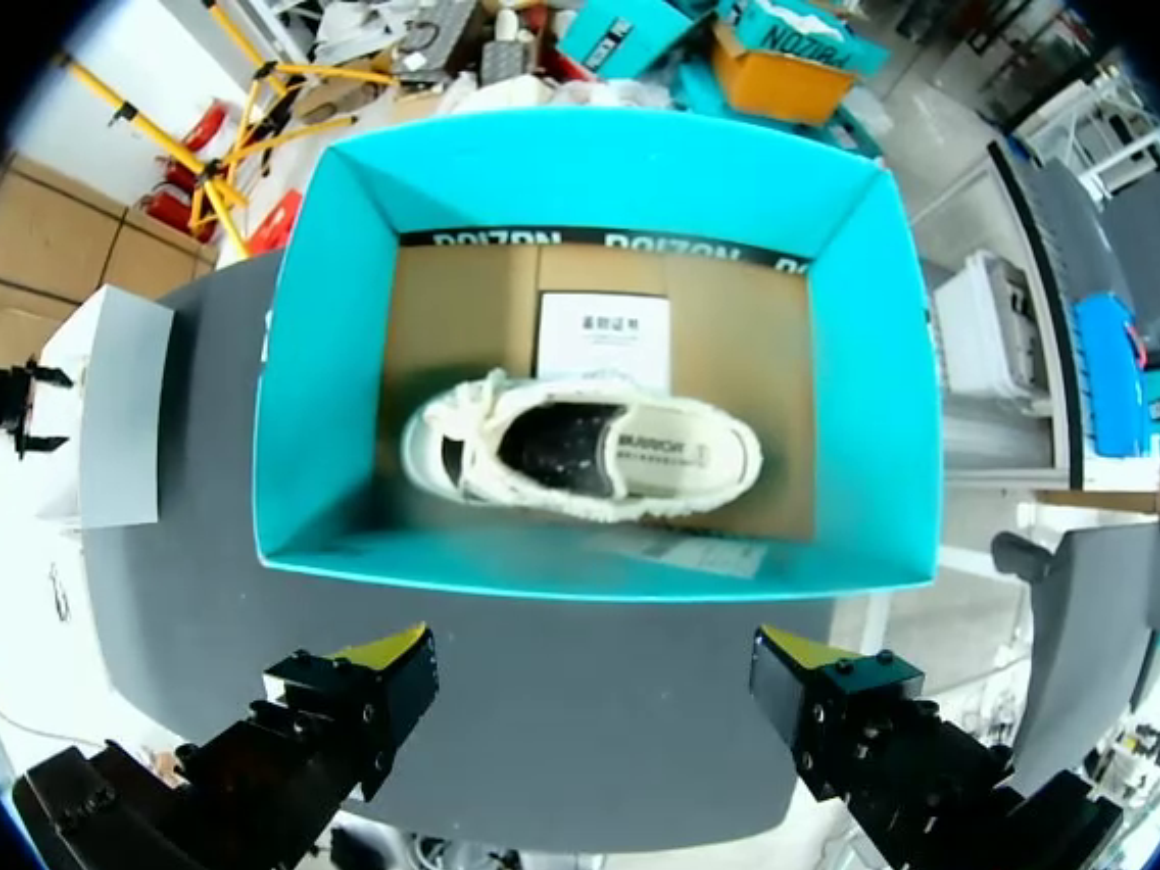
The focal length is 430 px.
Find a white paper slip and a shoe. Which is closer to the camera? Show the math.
White paper slip: pixel (589, 331), depth ~ 34.6 cm
Shoe: pixel (593, 448), depth ~ 25.7 cm
Depths: 25.7 < 34.6
Closer: shoe
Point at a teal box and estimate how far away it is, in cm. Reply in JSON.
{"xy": [325, 519], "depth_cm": 26.4}
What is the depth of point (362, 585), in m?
0.349
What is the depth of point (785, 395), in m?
0.344
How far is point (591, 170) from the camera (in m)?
0.248
